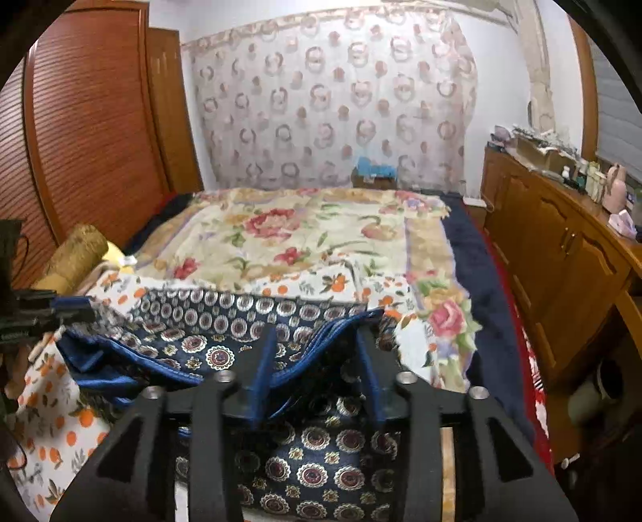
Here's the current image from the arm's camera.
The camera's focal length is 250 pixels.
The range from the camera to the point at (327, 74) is 1.42 metres.
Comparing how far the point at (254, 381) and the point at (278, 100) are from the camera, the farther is the point at (278, 100).
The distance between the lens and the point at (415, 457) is 0.04 metres.
